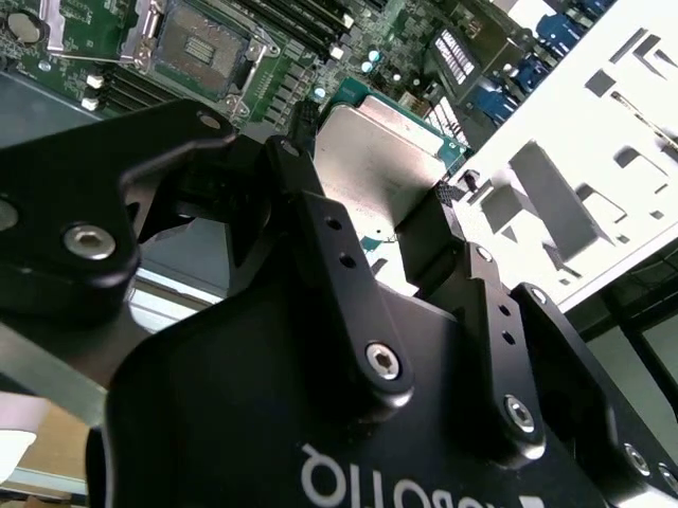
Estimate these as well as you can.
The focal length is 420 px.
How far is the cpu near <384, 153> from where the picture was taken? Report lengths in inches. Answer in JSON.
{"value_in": 6}
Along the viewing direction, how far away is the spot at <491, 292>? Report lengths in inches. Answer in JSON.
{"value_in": 4}
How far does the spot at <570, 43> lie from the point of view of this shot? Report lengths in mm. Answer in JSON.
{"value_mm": 193}
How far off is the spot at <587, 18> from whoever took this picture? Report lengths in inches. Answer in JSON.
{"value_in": 8}
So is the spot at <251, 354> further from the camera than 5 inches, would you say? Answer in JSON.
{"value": false}
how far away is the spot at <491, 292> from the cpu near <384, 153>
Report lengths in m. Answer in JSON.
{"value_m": 0.06}
